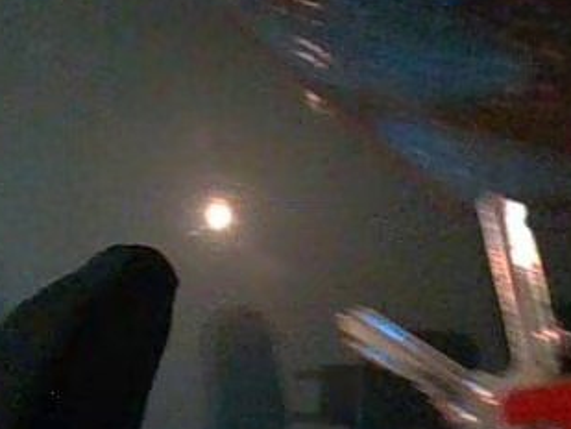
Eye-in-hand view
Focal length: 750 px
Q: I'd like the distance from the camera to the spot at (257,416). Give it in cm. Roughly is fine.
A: 14 centimeters
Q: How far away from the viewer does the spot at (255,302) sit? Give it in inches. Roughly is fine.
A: 6 inches
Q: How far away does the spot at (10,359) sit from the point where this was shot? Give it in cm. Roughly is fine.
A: 7 centimeters
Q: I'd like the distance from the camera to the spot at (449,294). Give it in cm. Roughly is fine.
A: 13 centimeters
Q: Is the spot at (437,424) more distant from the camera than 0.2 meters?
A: no
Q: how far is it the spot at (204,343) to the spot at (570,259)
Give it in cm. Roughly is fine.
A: 7 centimeters
